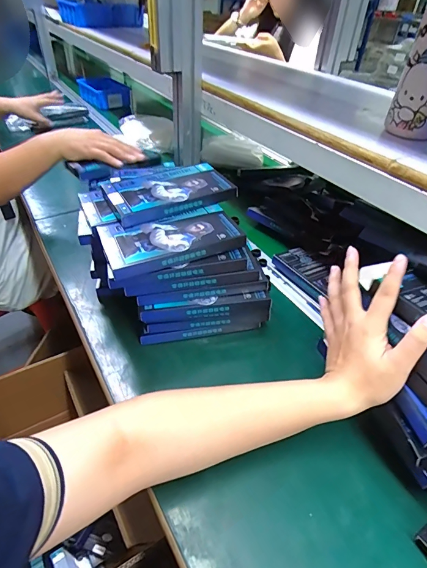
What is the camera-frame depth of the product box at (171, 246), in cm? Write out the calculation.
Edges: (106, 260), (244, 234)
True size parallel to the image plane ≈ 17.3 cm
Size in pixels = √((244 - 106)² + (260 - 234)²) = 140 px
Focal length ≈ 360 px
Depth = focal length · true size / size in pixels = 360 · 17.3 / 140 = 44.5 cm
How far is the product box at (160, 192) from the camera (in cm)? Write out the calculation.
Edges: (111, 206), (228, 180)
True size parallel to the image plane ≈ 16.9 cm
Size in pixels = √((228 - 111)² + (206 - 180)²) = 120 px
Depth = focal length · true size / size in pixels = 360 · 16.9 / 120 = 50.7 cm
